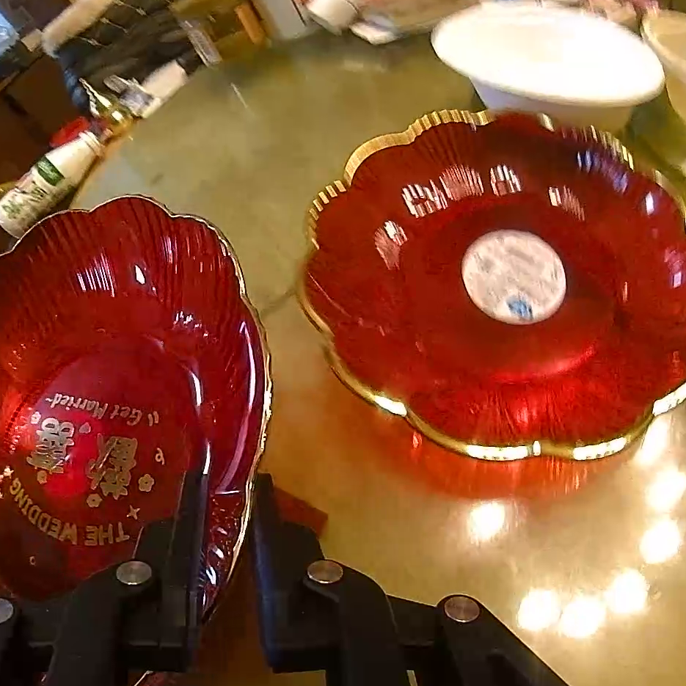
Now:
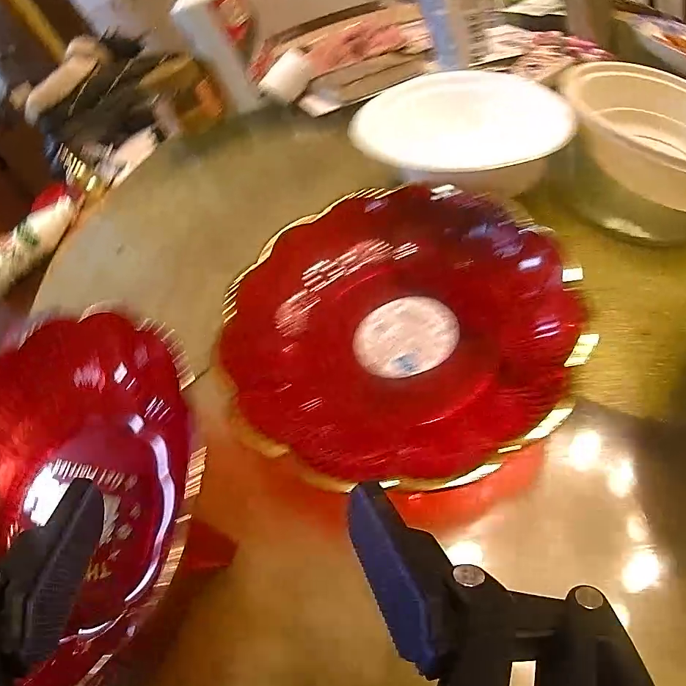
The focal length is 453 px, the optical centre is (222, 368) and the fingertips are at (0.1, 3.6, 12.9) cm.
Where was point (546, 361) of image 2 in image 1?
[671, 318]
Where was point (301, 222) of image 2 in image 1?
[390, 142]
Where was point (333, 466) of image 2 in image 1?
[447, 419]
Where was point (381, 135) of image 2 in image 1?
[465, 57]
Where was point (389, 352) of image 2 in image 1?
[498, 292]
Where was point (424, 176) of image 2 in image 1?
[520, 103]
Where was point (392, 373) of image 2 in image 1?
[503, 316]
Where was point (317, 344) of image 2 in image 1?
[417, 276]
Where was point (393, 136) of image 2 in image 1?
[480, 59]
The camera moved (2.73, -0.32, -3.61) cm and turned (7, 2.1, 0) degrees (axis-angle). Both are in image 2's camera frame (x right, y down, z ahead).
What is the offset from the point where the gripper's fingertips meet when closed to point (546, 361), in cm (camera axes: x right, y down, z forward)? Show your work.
In image 1: (671, 318)
Lens distortion: too large to triangulate
Depth ≈ 13.6 cm
Right of the camera ≈ 11.9 cm
Down from the camera ≈ -0.2 cm
Offset = (right, down, depth) − fingertips = (11.9, -0.2, 13.6) − (0.1, 3.6, 12.9) = (11.8, -3.8, 0.7) cm
Between the fingers? no
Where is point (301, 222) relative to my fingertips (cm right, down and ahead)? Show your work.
In image 1: (390, 142)
Lens distortion: too large to triangulate
Depth ≈ 23.4 cm
Right of the camera ≈ 4.3 cm
Down from the camera ≈ -7.9 cm
Offset = (right, down, depth) − fingertips = (4.3, -7.9, 23.4) − (0.1, 3.6, 12.9) = (4.2, -11.5, 10.5) cm
Between the fingers? no
